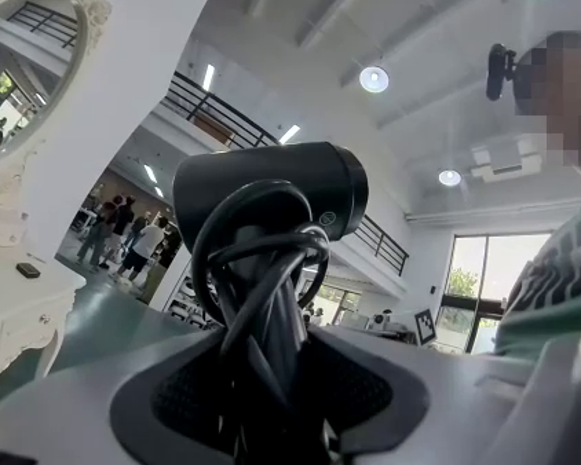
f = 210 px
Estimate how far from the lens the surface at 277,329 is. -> 0.3 feet
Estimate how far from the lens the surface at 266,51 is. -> 12.6 feet
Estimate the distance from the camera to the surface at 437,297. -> 15.4 feet
